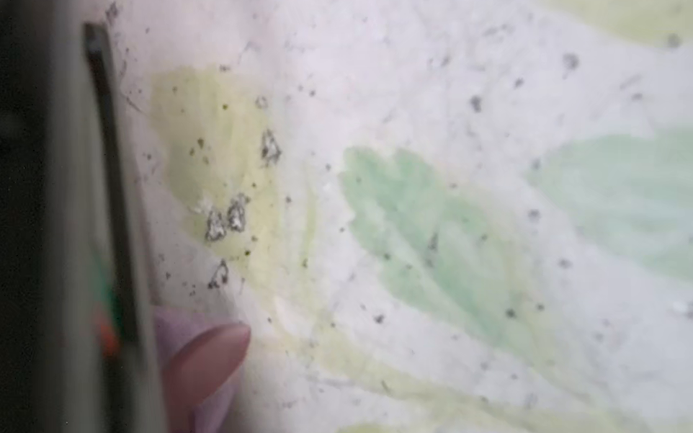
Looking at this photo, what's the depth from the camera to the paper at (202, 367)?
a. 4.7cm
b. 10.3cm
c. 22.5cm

b

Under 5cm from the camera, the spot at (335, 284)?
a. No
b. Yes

a

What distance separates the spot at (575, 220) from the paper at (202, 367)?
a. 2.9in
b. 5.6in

a

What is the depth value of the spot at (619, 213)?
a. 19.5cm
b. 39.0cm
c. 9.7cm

c

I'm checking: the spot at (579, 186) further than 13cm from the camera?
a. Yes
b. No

b

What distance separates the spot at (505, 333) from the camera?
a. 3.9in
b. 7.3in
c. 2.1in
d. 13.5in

a

